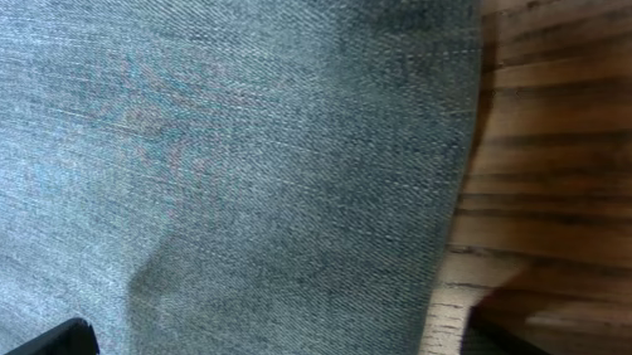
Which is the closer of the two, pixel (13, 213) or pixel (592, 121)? pixel (592, 121)
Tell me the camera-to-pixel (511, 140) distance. approximately 8.5 cm
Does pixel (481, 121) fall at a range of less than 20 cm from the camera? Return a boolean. true
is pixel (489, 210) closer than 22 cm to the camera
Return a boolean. true
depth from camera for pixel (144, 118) approximately 11.0 cm
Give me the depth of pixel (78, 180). approximately 12.5 cm
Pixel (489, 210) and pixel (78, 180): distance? approximately 11.9 cm
